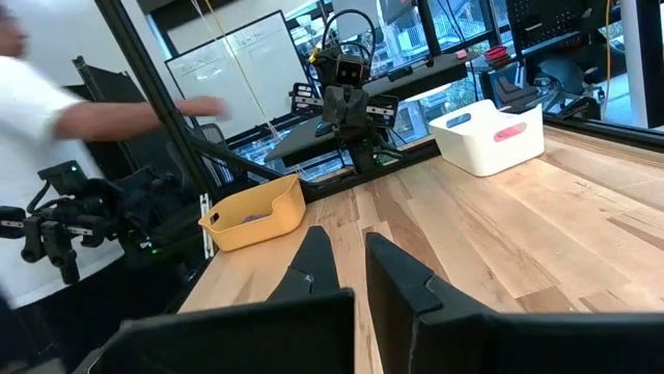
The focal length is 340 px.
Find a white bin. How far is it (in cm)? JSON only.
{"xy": [490, 139], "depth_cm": 53.6}
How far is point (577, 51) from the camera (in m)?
2.614
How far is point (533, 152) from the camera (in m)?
0.555
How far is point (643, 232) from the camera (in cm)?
32.5
